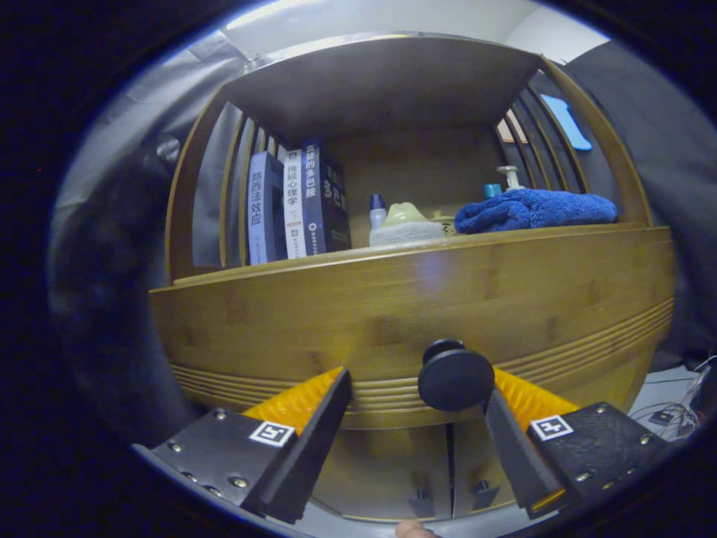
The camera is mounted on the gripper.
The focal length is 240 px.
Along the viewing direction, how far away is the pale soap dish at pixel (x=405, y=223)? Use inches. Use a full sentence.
From the lens, the pale soap dish at pixel (x=405, y=223) is about 8.3 in away.
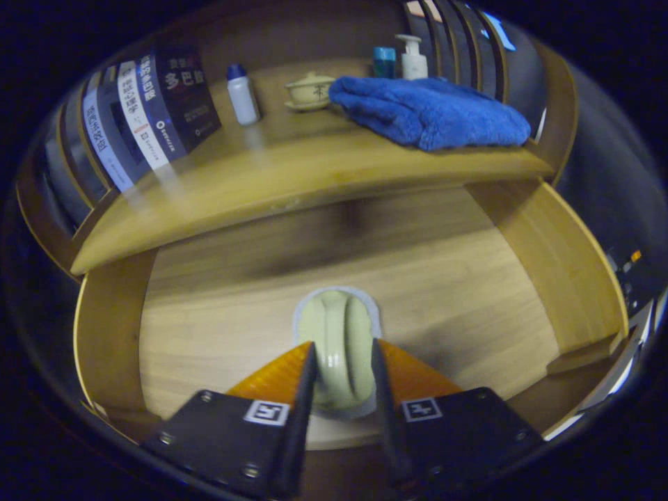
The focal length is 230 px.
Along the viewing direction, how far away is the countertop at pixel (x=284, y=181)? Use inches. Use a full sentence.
From the lens, the countertop at pixel (x=284, y=181) is about 5.5 in away.
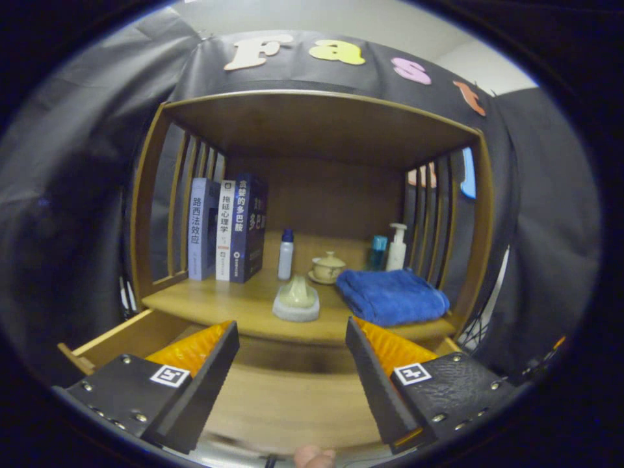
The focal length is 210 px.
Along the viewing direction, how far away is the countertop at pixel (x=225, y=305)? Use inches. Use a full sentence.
From the lens, the countertop at pixel (x=225, y=305) is about 12.5 in away.
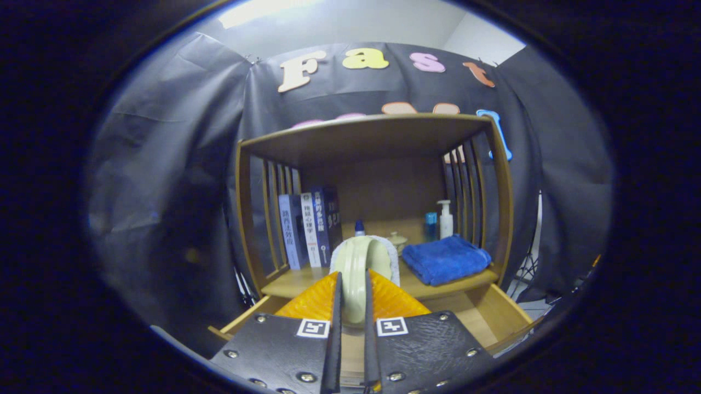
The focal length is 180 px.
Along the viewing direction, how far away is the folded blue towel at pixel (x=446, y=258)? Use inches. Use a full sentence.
From the lens, the folded blue towel at pixel (x=446, y=258) is about 13.4 in away.
